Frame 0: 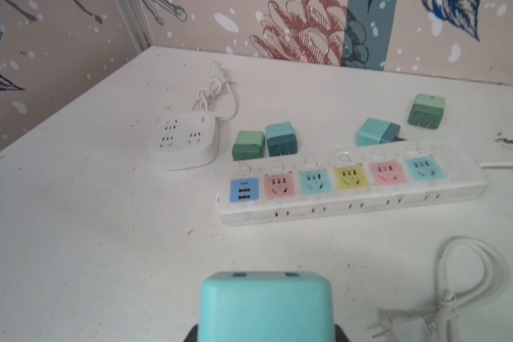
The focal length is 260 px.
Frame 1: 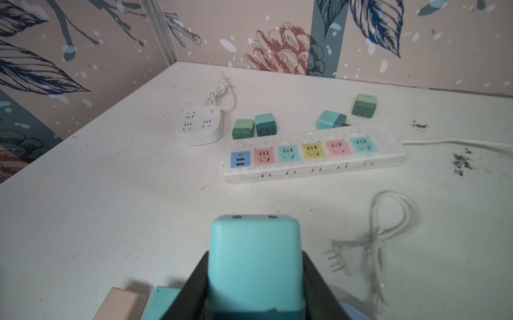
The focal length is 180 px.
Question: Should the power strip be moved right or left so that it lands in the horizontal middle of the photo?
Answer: Left.

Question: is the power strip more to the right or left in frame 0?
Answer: Right.

